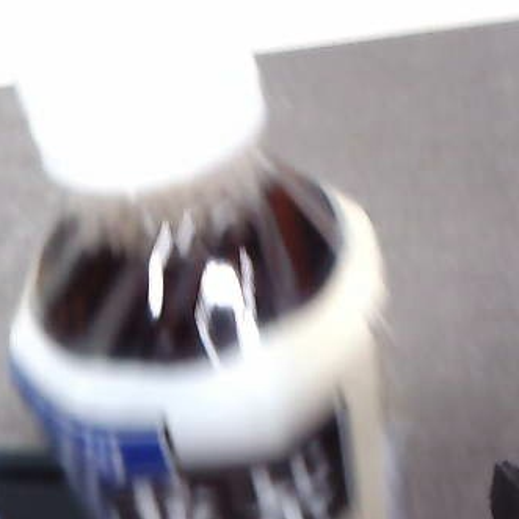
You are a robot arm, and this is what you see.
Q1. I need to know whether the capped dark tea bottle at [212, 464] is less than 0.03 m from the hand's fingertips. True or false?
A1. true

